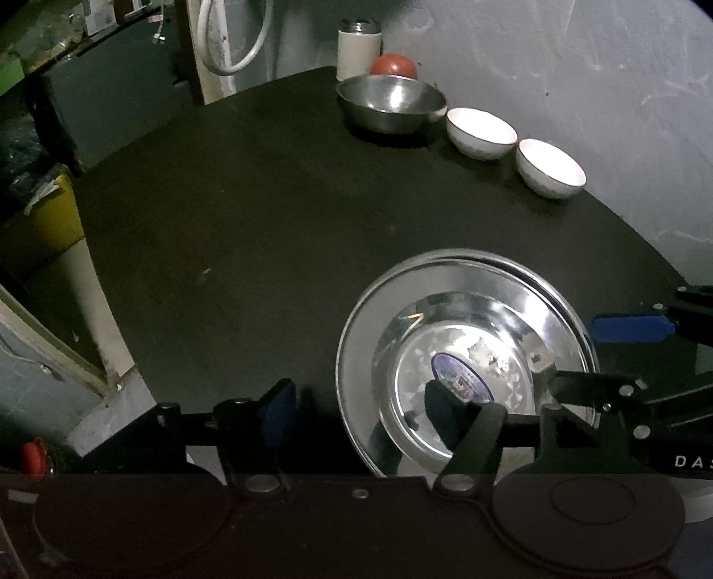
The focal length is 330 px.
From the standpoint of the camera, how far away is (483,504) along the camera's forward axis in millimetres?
51

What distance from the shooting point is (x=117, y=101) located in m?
0.645

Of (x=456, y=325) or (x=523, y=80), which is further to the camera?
(x=523, y=80)

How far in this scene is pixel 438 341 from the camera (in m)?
0.210

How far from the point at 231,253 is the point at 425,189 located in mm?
188

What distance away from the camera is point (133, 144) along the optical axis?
0.346 metres

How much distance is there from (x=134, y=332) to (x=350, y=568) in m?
0.239

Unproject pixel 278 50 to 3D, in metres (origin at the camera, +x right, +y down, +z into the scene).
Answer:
(-0.188, -0.582, 0.570)

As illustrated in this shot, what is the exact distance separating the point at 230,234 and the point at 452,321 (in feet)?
0.622

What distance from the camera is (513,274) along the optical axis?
0.713ft

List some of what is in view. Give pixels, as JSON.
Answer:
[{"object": "steel bowl", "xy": [391, 106]}]

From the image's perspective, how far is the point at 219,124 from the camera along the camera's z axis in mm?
362

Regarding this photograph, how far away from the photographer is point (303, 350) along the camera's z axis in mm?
211

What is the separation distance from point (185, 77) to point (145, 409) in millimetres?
1093

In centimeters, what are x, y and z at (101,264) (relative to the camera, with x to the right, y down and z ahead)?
(-24.1, -4.0, 23.8)

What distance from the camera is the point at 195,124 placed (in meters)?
0.367

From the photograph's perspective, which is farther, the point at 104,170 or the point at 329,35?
the point at 329,35
